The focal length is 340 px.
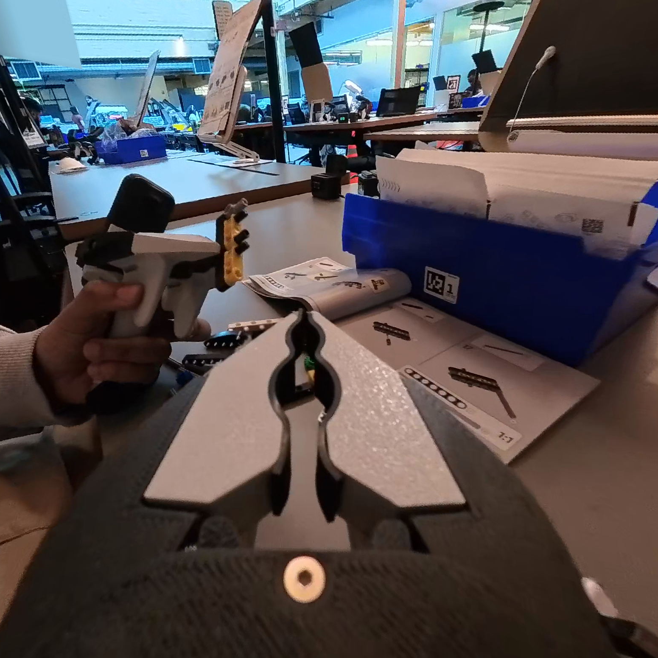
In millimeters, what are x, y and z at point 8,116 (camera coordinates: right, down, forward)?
(-1147, -754, 1172)

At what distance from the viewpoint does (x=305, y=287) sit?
405 millimetres

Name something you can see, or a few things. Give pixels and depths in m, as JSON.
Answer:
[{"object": "table", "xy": [626, 487], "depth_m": 0.198}, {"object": "open instruction booklet", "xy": [450, 359], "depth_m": 0.295}, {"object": "blue bin", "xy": [516, 288], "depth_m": 0.293}]

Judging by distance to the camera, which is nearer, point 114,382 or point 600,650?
point 600,650

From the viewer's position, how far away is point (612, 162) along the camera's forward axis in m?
0.228

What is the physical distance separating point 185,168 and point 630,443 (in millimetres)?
1563

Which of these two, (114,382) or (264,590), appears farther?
(114,382)

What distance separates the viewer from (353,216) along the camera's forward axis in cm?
41.7

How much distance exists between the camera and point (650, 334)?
1.057ft

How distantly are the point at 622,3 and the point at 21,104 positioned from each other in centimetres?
171.2

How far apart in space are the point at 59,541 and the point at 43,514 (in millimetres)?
235

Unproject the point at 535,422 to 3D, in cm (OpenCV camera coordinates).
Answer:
(13.5, 6.3, 23.4)

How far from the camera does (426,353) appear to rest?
30.1 cm

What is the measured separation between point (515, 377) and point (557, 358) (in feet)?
0.155

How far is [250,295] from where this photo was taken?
0.426 m

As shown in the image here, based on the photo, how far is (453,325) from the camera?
34.1cm

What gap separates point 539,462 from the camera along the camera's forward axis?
21.3 cm
